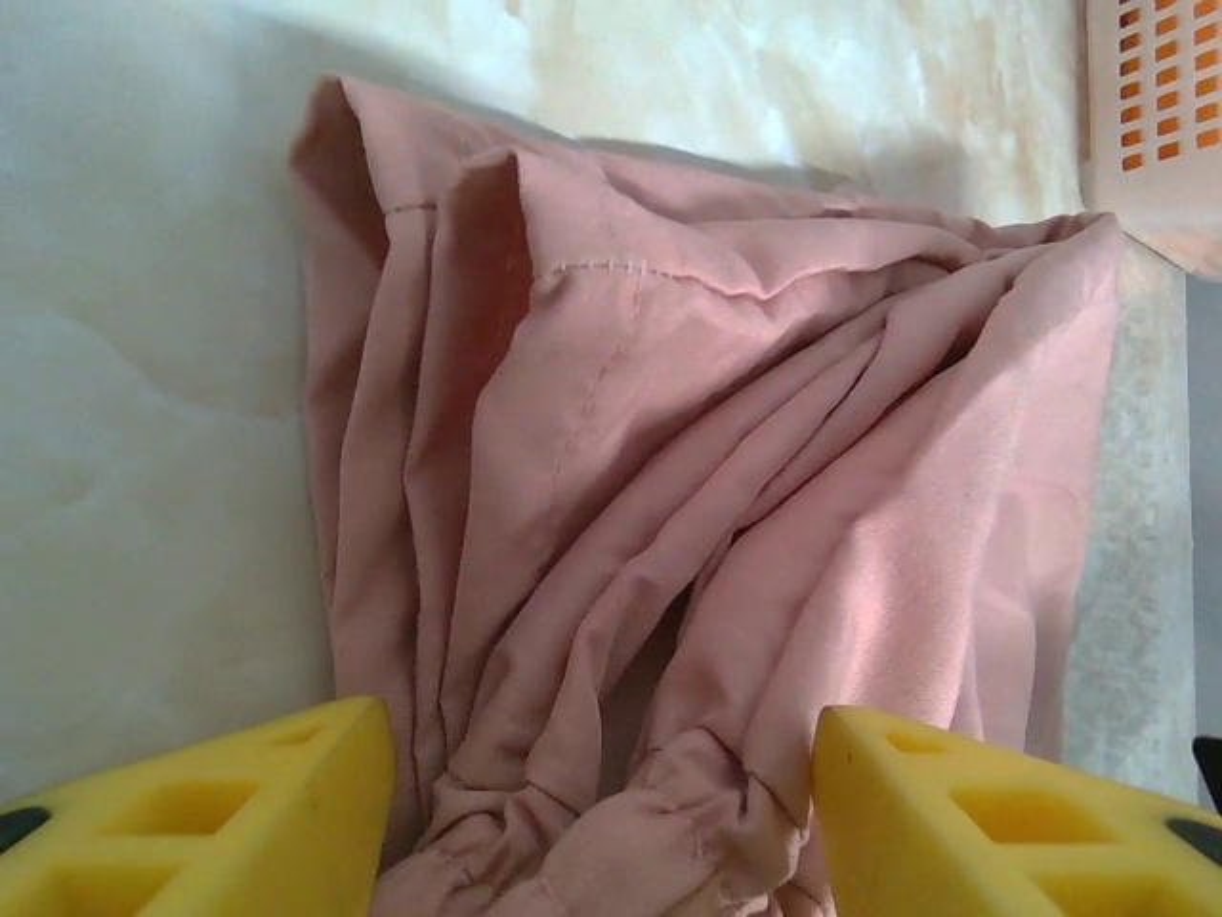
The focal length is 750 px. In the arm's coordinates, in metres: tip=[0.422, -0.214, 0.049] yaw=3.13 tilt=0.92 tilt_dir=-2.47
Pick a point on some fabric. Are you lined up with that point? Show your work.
Fabric: pixel (694, 457)
Spot straight below the gripper: (575, 730)
Offset right in the picture: about 0.023 m
Offset up in the picture: about 0.037 m
Picture right, in the arm's axes = (cos(yaw), sin(yaw)) = (cos(3.13), sin(3.13)) = (-1.000, 0.012)
Picture up, in the arm's axes = (-sin(yaw), cos(yaw)) = (-0.012, -1.000)
Move = offset right * picture right + offset up * picture up = 0.023 * (-1.000, 0.012) + 0.037 * (-0.012, -1.000) = (-0.023, -0.037) m
Goal = tip + move = (0.422, -0.214) + (-0.023, -0.037) = (0.399, -0.251) m
Length of the move = sqrt((-0.023)^2 + (-0.037)^2) = 0.044 m
Lined up (within 0.02 m)? 0.044 >= 0.02, so no
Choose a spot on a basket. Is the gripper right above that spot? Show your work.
Basket: pixel (1156, 48)
Spot straight below the gripper: (575, 730)
Offset right in the picture: about 0.311 m
Offset up in the picture: about 0.228 m
Picture right, in the arm's axes = (cos(yaw), sin(yaw)) = (cos(3.13), sin(3.13)) = (-1.000, 0.012)
Picture up, in the arm's axes = (-sin(yaw), cos(yaw)) = (-0.012, -1.000)
Move = offset right * picture right + offset up * picture up = 0.311 * (-1.000, 0.012) + 0.228 * (-0.012, -1.000) = (-0.314, -0.224) m
Goal = tip + move = (0.422, -0.214) + (-0.314, -0.224) = (0.108, -0.438) m
Length of the move = sqrt((-0.314)^2 + (-0.224)^2) = 0.386 m
Lined up (within 0.02 m)? 0.386 >= 0.02, so no
